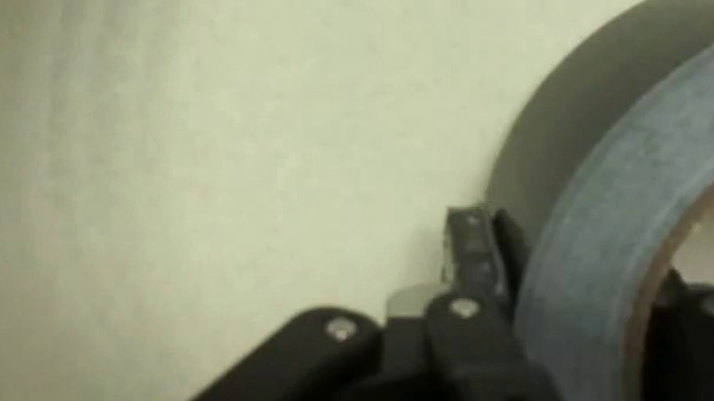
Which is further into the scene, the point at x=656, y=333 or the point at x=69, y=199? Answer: The point at x=69, y=199
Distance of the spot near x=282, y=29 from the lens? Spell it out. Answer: Seventeen centimetres
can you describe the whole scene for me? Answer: a black gripper with shiny screws reaches in from the bottom of a slightly blurry close-up. on the right there's a big round grey ring that looks like a roll of tape, with a brownish inner edge. the rest is a plain, pale cream surface.
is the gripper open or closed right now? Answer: looks at least partly open
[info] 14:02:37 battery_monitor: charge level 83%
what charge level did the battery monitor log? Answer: it logged a charge level of 83%.
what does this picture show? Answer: it's a blurry close-up of a black gripper at a grey ring-shaped object, probably a roll of tape, over a pale surface.
